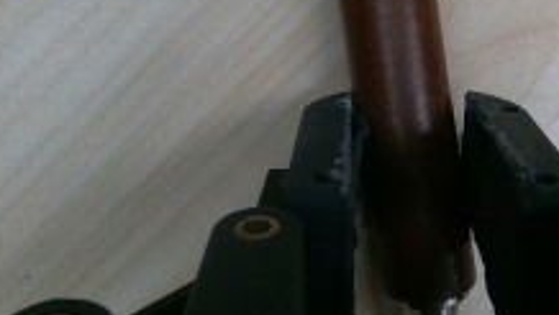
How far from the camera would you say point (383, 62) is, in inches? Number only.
3.3
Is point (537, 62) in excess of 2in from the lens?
Yes.
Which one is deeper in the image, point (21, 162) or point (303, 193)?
point (21, 162)
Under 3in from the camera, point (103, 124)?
No.
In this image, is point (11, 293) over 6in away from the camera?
No.
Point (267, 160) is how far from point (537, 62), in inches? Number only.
2.3
